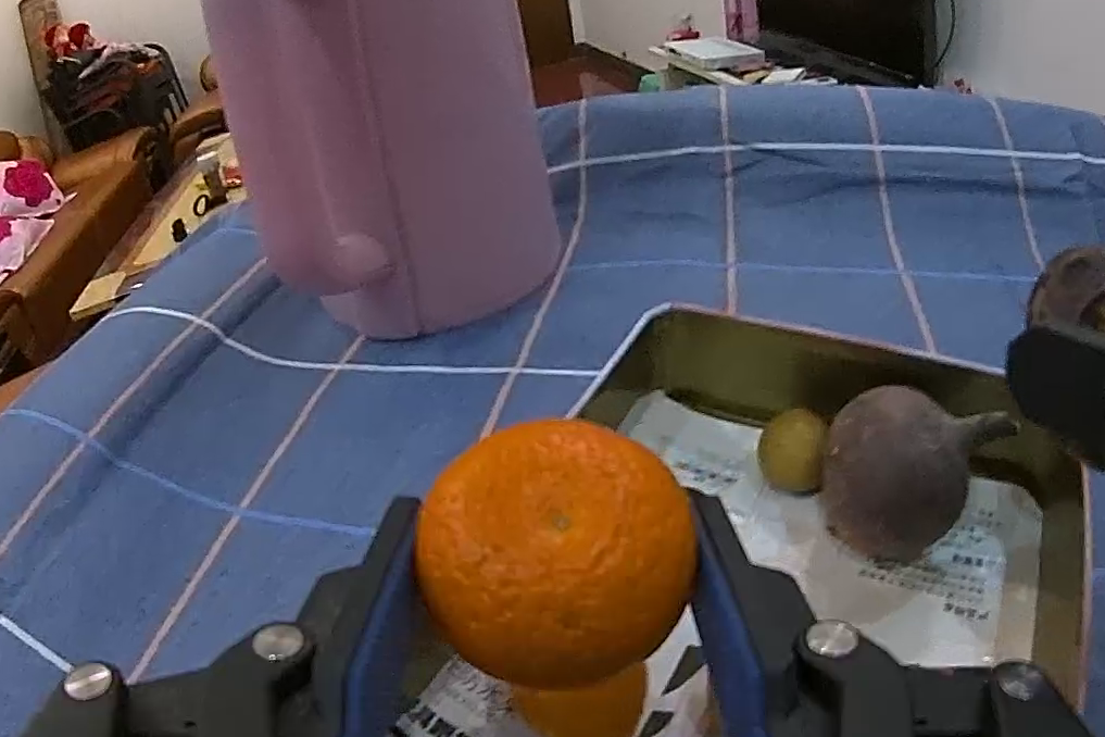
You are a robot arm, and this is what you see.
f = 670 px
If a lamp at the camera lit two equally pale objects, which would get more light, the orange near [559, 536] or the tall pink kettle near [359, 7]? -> the orange
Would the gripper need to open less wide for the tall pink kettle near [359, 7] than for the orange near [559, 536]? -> no
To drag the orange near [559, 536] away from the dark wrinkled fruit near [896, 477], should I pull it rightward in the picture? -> no
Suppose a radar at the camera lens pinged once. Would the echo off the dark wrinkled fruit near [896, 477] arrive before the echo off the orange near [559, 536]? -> no
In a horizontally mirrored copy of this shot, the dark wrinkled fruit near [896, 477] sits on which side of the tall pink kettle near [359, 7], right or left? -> left
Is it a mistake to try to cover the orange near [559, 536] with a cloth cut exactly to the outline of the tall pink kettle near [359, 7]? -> no
